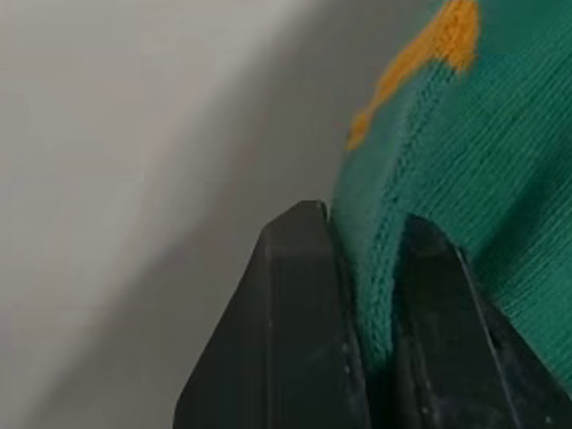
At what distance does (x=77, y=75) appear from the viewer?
0.333 feet

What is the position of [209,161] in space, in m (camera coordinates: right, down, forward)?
(-0.010, -0.007, 0.105)

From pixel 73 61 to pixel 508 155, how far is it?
0.061 metres

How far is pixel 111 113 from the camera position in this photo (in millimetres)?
102

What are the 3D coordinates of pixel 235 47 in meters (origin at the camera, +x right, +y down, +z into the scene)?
(-0.007, -0.024, 0.111)

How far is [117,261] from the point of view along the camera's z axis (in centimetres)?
9.7

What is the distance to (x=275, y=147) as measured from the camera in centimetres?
10.9

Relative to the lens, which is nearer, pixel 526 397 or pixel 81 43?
pixel 526 397

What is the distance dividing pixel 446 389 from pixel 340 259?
17mm

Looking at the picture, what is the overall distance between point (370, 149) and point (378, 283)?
0.028 metres

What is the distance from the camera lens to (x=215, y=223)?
0.104 metres

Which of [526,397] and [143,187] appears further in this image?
[143,187]

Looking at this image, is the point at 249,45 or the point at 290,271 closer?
the point at 290,271

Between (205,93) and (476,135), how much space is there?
0.038 m

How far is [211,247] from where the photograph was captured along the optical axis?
0.102 metres

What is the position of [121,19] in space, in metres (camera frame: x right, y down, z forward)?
(-0.022, -0.027, 0.106)

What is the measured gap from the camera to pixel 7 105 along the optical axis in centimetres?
9.7

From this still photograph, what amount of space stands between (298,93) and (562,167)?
3.9 centimetres

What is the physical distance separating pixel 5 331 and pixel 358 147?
47 millimetres

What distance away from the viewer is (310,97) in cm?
11.2

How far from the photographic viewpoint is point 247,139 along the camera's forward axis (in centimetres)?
10.8
